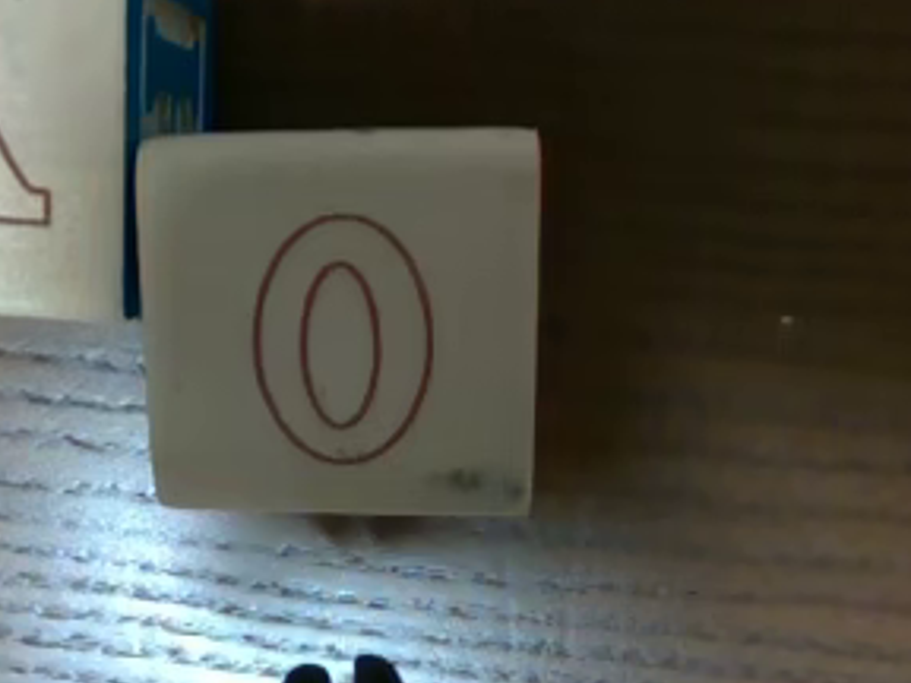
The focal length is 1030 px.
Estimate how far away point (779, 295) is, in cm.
10.2
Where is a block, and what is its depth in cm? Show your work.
Location: (336, 238)
Edge pixels: (147, 322), (536, 322)
Apparent size = 536 - 147 = 389 px
Actual size ~ 2.9 cm
Depth = focal length * actual size / apparent size = 1030 * 2.9 / 389 = 7.7 cm
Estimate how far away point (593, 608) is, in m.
0.112
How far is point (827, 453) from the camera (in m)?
0.105
